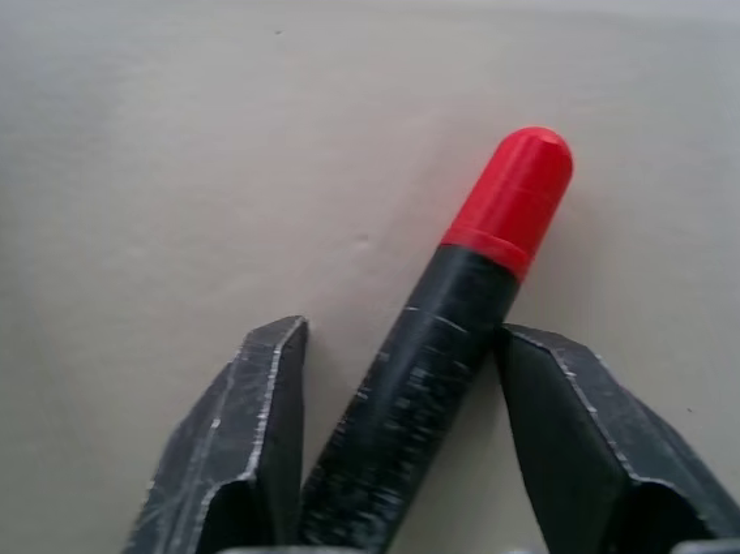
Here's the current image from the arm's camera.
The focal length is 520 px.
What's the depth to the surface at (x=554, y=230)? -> 4.6 in from the camera.
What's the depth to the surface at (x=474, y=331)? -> 3.6 in from the camera.
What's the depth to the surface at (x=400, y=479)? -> 3.3 in from the camera.
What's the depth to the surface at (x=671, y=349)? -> 4.5 in from the camera.
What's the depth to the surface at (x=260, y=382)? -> 2.8 in from the camera.
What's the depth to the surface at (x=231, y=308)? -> 4.0 in from the camera.
